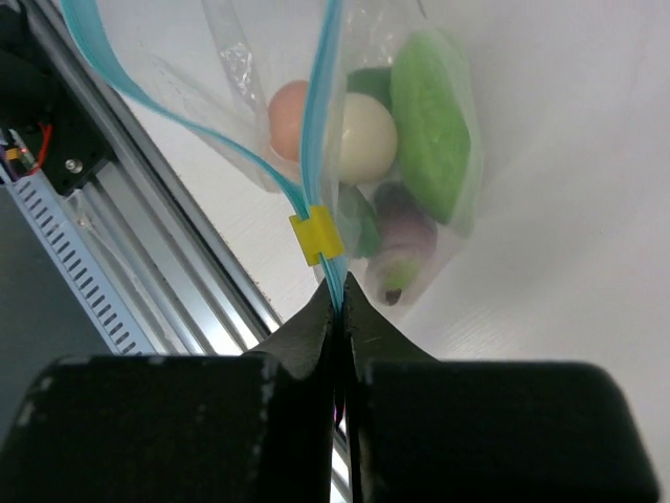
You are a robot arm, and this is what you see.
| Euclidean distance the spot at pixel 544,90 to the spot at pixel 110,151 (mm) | 382 |
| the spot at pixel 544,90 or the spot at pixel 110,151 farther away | spot at pixel 110,151 |
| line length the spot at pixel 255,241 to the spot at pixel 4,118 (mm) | 248 |
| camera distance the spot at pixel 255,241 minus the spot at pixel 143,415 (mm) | 337 |
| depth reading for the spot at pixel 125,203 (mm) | 378 |
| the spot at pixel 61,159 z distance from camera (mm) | 380 |
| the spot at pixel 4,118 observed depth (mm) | 357 |
